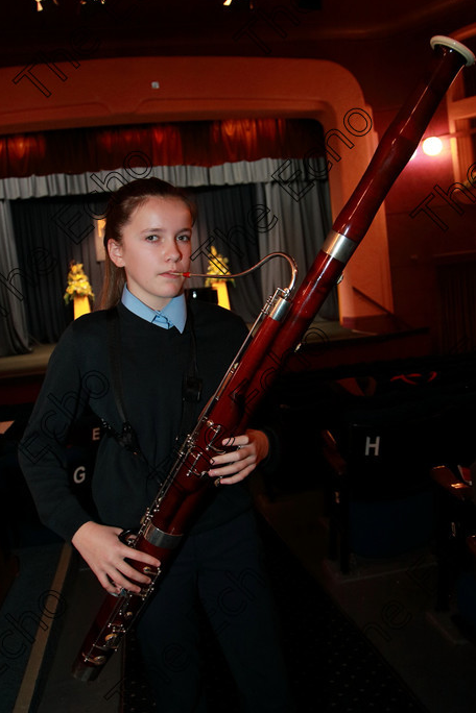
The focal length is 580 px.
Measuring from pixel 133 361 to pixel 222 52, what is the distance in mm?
7369

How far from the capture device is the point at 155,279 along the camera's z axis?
132 centimetres

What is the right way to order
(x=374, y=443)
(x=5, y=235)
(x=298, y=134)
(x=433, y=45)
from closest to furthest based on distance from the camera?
(x=433, y=45)
(x=374, y=443)
(x=298, y=134)
(x=5, y=235)

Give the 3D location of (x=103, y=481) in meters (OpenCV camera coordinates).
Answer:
(-0.32, 0.30, 1.39)

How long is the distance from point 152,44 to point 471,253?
491 cm

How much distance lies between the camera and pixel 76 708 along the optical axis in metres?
2.28

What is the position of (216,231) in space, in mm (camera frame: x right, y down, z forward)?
(-444, -2585, 11887)

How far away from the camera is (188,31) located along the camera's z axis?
739 cm

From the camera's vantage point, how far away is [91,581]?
3.24 metres

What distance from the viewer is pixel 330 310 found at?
38.8 feet

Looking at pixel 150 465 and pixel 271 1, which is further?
pixel 271 1

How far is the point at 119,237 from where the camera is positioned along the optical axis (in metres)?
1.37

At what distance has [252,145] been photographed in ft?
28.3

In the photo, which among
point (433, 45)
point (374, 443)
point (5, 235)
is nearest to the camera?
point (433, 45)

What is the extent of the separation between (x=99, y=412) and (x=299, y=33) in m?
7.84

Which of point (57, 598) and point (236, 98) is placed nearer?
point (57, 598)

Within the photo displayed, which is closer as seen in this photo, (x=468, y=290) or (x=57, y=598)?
(x=57, y=598)

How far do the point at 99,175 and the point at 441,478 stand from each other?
357 inches

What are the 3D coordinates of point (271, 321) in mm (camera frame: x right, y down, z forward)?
(73, -75, 1237)

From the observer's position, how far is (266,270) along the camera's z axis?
39.1 feet

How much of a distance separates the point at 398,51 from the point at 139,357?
8128mm

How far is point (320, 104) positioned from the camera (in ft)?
25.9

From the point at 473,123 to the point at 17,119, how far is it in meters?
5.64
